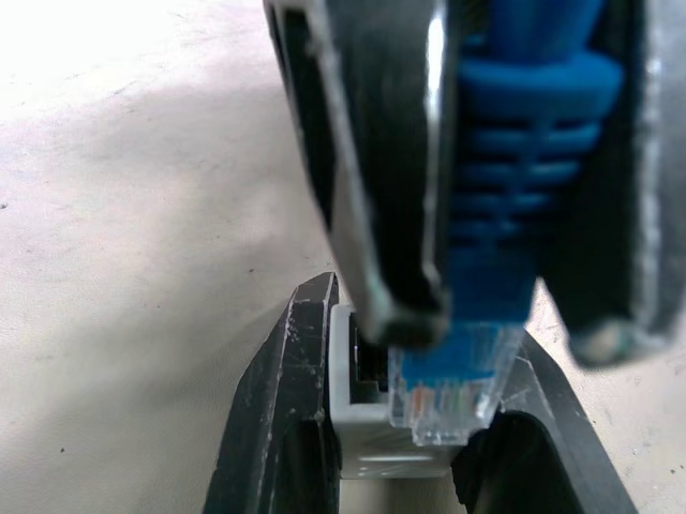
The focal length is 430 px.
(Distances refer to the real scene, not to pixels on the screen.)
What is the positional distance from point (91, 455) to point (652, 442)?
116 mm

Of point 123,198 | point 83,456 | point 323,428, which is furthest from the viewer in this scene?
point 123,198

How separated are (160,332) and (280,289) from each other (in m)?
0.030

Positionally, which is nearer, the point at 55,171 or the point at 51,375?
the point at 51,375

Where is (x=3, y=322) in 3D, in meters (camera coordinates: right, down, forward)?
(-0.083, 0.016, 0.101)

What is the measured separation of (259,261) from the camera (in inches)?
4.47

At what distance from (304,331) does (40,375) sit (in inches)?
2.65

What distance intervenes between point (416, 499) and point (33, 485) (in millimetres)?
74

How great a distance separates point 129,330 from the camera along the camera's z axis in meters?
0.101

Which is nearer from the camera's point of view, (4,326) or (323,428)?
(323,428)

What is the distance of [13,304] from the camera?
10.5 cm

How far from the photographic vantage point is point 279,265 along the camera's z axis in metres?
0.113

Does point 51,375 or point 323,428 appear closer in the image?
point 323,428

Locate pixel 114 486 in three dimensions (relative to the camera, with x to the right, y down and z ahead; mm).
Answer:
(-45, 45, 81)

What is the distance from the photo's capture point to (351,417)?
0.061 meters

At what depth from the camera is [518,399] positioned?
61 mm

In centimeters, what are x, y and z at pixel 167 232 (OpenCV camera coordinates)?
(-5.0, -0.7, 11.9)

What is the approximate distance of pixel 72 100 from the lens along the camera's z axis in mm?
157

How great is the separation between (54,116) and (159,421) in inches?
4.97

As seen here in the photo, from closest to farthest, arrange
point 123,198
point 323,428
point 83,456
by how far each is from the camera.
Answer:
point 323,428
point 83,456
point 123,198

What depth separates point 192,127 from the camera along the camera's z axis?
5.87 inches

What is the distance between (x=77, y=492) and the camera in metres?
0.081

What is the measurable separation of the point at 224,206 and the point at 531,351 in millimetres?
92
